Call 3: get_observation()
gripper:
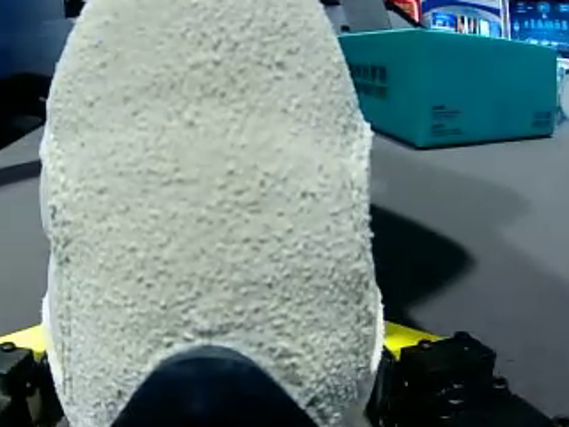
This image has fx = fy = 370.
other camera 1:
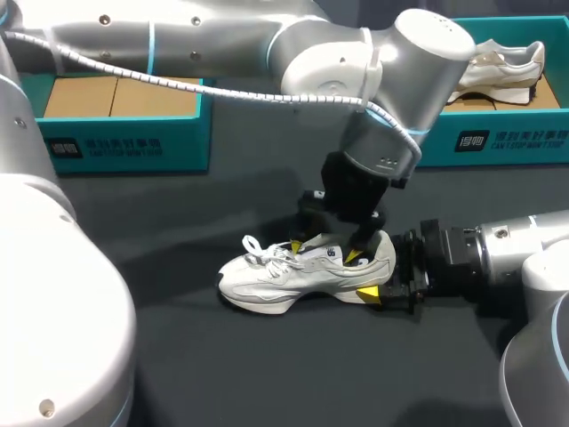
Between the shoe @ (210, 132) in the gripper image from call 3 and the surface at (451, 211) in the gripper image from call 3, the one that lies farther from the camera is the surface at (451, 211) in the gripper image from call 3.
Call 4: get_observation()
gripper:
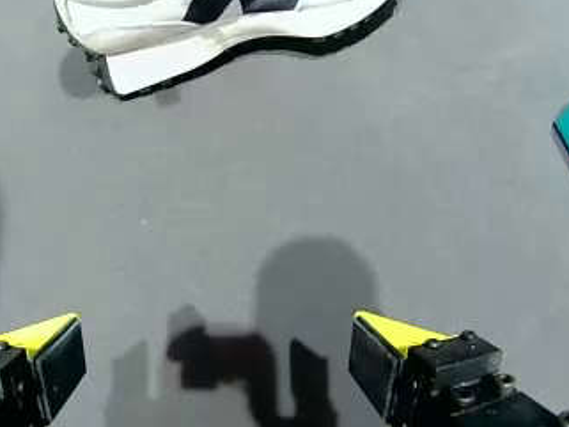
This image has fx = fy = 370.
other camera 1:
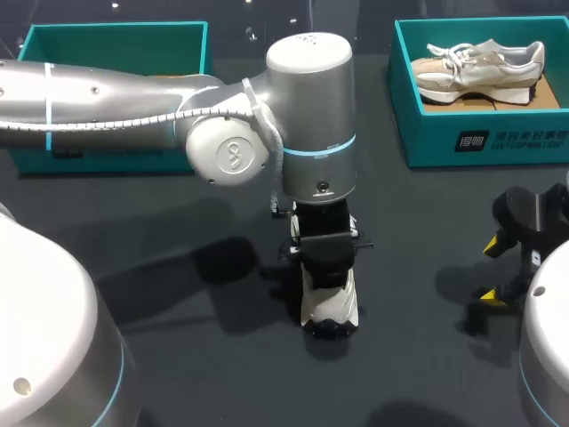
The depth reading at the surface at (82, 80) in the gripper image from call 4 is 0.259 meters.
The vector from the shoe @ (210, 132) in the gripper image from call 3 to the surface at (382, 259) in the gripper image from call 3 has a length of 0.168 meters.
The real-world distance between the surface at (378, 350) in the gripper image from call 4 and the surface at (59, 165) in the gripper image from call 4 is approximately 0.245 meters.
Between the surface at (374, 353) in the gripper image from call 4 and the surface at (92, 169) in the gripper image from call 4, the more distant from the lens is the surface at (92, 169) in the gripper image from call 4.
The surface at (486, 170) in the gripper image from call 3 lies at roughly 0.350 meters from the camera.
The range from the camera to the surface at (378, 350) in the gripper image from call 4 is 0.101 meters.
